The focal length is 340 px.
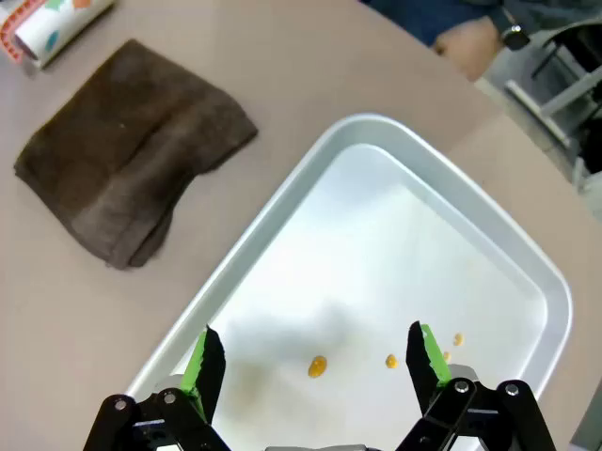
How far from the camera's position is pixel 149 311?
0.752 feet

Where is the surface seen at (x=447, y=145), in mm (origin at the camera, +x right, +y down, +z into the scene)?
(134, -80, 288)

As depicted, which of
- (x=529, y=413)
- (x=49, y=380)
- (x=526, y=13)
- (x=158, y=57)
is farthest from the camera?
(x=526, y=13)

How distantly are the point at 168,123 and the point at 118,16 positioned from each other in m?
0.166

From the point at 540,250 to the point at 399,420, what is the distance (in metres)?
0.198

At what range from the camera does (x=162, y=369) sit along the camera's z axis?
20.7cm

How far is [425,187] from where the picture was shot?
0.903 ft

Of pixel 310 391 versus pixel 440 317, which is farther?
pixel 440 317

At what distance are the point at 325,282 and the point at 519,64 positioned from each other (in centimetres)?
162.0

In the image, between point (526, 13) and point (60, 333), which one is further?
point (526, 13)

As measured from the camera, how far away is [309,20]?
293 millimetres

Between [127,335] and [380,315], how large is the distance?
19.1cm

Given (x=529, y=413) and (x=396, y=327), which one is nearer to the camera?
(x=529, y=413)

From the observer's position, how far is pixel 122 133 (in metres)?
0.238

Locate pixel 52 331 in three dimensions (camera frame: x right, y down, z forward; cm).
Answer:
(-19.8, 7.9, 21.4)

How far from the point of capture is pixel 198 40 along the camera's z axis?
273 millimetres

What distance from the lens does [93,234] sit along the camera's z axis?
0.718 ft

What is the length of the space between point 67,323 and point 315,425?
20.7 cm

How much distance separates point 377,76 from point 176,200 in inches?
8.22

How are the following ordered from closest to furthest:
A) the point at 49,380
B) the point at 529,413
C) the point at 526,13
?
the point at 529,413 < the point at 49,380 < the point at 526,13

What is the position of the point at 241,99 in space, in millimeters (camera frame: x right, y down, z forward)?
(-50, -111, 268)

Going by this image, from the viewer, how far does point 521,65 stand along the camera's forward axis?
122.9cm

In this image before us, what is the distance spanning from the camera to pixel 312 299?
0.247m
